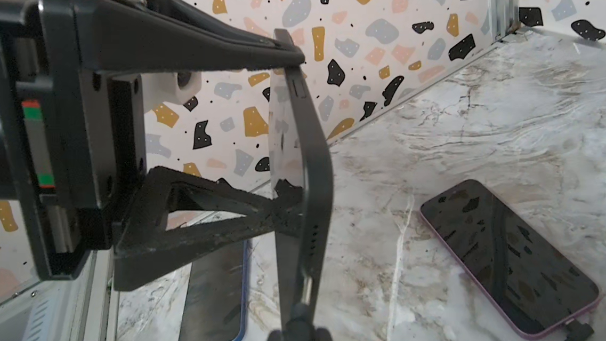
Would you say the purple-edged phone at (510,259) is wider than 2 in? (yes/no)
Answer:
yes
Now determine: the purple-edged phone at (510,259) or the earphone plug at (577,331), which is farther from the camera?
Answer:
purple-edged phone
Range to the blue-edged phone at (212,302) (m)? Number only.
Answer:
0.384
